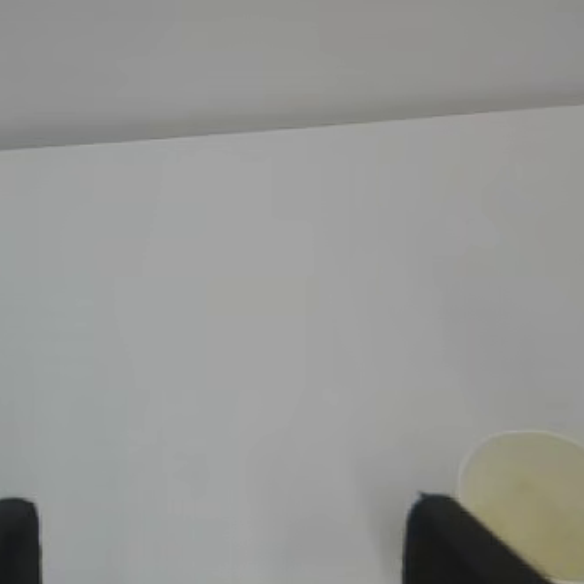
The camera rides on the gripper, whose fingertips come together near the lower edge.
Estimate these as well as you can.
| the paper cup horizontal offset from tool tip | Right 150 mm. |
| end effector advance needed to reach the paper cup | 226 mm. |
